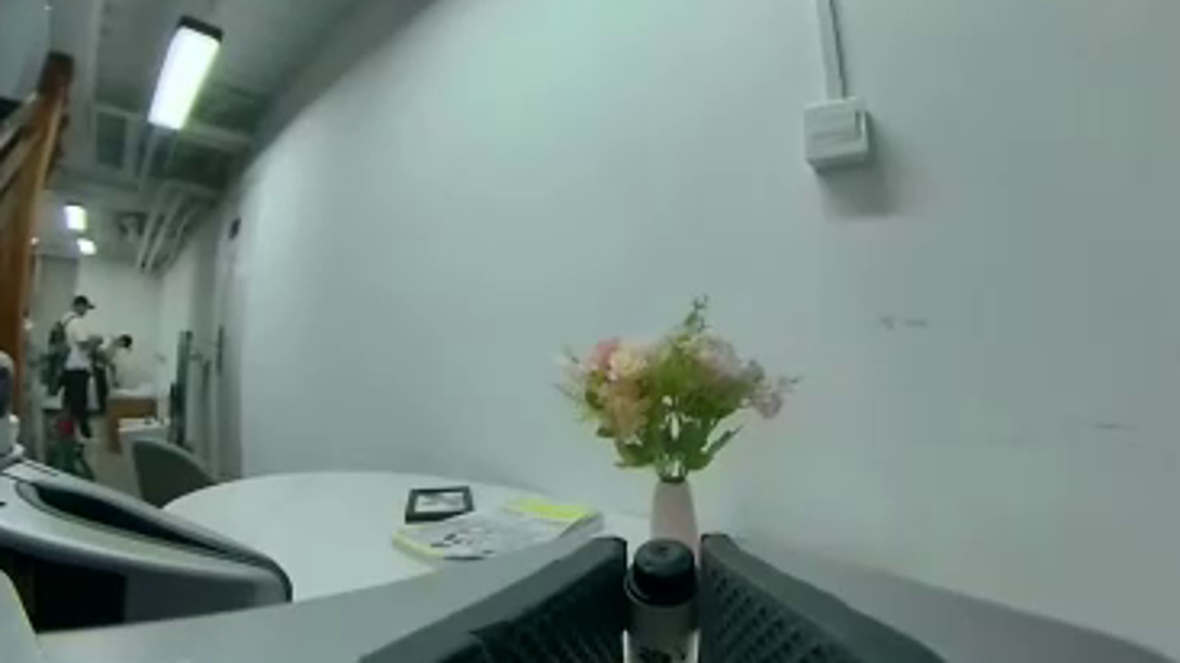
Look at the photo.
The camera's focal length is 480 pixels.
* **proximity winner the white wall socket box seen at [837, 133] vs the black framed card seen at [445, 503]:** The white wall socket box
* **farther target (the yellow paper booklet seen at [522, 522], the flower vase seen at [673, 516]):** The yellow paper booklet
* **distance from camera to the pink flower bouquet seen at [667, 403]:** 20.8in
